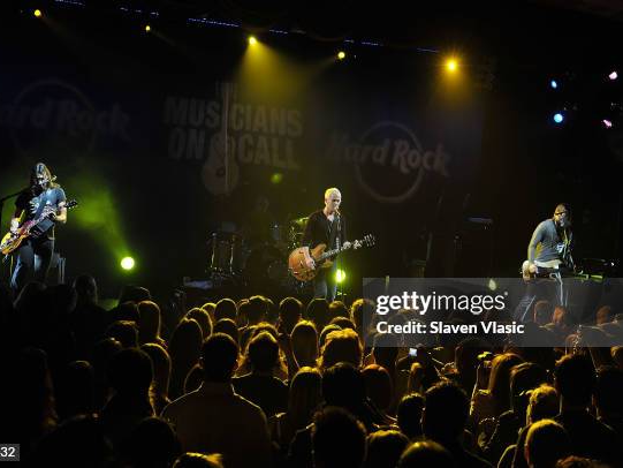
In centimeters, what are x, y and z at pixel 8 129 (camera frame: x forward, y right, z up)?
(1261, -606, 209)

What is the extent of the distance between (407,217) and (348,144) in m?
2.24

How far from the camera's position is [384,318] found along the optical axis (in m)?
8.43

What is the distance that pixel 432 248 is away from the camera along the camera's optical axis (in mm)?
15057

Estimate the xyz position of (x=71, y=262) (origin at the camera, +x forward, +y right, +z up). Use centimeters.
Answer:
(1309, -497, -59)

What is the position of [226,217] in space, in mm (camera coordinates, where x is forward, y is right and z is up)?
(13998, -1882, 369)

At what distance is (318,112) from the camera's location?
47.1 ft

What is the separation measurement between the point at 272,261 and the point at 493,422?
896cm

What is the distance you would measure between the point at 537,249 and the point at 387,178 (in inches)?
156

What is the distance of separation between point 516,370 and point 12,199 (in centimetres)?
1175

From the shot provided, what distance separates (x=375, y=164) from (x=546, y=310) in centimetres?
698

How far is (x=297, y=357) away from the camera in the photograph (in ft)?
16.0

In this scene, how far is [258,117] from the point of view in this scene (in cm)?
1410

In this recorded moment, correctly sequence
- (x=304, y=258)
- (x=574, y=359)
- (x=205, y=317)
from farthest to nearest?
(x=304, y=258), (x=205, y=317), (x=574, y=359)

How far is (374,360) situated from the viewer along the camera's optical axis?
15.7 feet

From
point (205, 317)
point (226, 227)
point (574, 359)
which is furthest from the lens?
point (226, 227)

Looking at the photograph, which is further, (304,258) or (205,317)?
(304,258)

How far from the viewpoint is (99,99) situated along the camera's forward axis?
13.0 m

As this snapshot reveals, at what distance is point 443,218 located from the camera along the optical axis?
15.4 metres

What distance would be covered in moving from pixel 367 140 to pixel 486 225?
3.44 m

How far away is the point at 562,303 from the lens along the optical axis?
37.8 feet

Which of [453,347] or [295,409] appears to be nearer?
[295,409]
